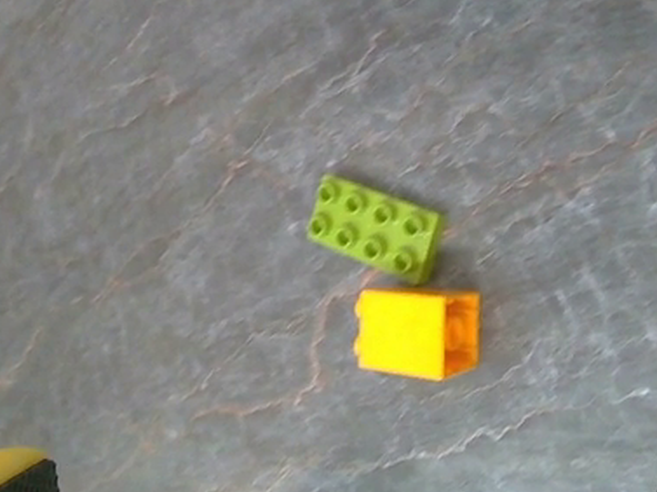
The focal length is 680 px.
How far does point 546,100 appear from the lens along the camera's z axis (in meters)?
0.26

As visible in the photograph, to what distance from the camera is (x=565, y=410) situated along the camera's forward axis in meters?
0.26

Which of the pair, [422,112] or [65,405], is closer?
[422,112]

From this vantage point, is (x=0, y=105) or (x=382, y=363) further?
(x=0, y=105)

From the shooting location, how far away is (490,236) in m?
0.28

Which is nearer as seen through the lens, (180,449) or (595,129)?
(595,129)

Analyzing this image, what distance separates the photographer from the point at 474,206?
283 mm

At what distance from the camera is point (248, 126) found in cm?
36.1

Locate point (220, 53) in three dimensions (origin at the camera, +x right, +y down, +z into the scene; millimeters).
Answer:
(-59, -106, 373)

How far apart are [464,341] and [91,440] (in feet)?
0.93

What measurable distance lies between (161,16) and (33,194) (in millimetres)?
171

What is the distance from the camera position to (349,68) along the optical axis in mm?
321

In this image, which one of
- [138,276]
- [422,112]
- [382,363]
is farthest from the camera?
[138,276]

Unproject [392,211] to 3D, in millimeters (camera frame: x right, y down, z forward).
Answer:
(28, -15, 295)

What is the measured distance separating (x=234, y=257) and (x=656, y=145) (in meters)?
0.22

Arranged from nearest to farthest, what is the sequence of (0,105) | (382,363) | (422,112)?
(382,363), (422,112), (0,105)

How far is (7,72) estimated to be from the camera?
0.51 m

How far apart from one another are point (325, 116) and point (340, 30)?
41 mm

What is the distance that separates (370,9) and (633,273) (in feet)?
0.54

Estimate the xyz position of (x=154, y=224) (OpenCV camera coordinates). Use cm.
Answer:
(-10.3, -1.3, 40.9)

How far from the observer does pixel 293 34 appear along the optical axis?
13.43 inches

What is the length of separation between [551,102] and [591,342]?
0.308ft

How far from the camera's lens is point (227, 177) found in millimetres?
371
